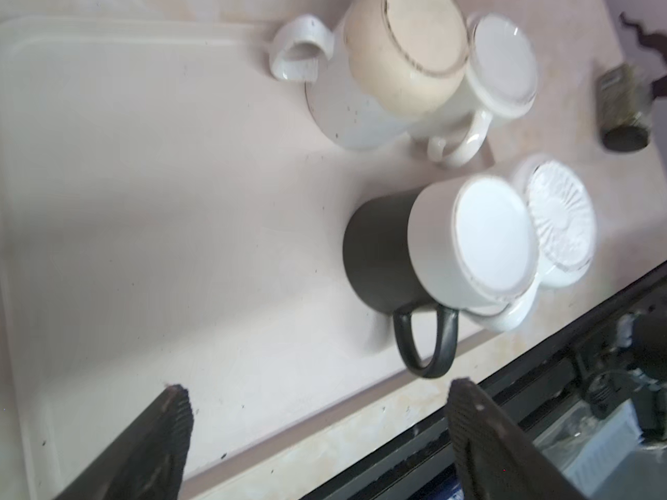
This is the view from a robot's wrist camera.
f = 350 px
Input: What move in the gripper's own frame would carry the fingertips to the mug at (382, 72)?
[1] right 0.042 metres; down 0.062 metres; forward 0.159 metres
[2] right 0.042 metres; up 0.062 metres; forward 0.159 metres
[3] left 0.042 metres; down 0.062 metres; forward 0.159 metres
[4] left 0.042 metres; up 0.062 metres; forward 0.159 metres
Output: [2]
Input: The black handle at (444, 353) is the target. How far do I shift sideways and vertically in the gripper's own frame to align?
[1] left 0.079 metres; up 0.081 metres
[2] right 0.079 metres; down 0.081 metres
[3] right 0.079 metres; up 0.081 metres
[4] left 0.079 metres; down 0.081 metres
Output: [2]
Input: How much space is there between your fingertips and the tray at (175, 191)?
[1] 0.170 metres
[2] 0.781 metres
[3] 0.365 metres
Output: [1]
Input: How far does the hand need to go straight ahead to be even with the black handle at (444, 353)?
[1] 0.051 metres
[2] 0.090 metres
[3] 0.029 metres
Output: [2]
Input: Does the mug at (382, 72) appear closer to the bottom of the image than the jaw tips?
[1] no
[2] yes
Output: [1]
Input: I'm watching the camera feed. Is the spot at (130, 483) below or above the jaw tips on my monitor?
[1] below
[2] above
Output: [1]
